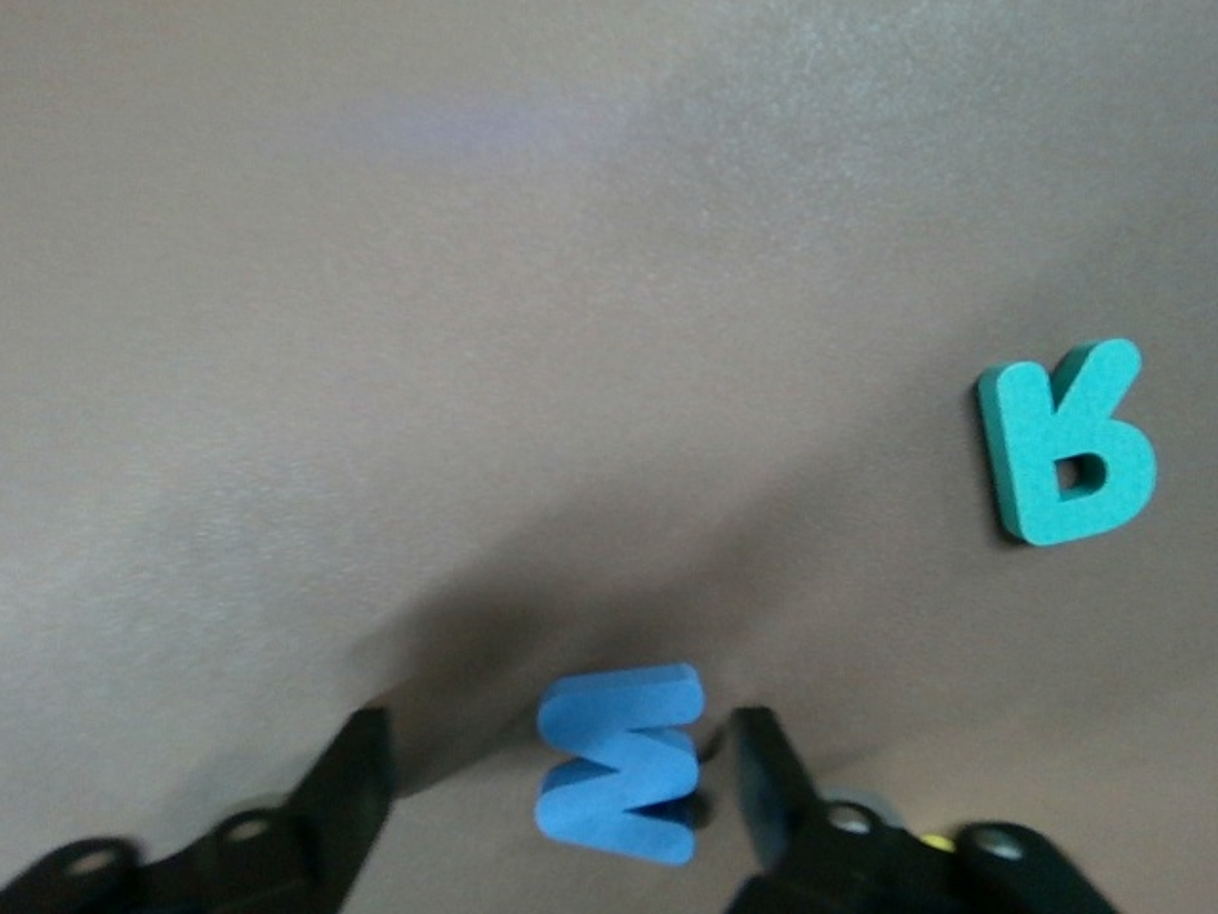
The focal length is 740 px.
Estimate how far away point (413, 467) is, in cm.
14.3
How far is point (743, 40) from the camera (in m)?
0.130
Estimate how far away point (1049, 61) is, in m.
0.129
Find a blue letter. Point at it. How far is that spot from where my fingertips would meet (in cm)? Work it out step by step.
Where the fingertips would meet: at (564, 728), depth: about 16.4 cm
Blue letter: at (1041, 423), depth: about 13.1 cm
Ahead = object depth - fingertip depth = 13.1 - 16.4 = -3.3 cm
Right of the fingertips: about 8.8 cm
Down from the fingertips: about -6.6 cm
Straight-line distance = sqrt(ahead^2 + right^2 + down^2) = sqrt((-3.3)^2 + 8.8^2 + (-6.6)^2) = 11.5 cm
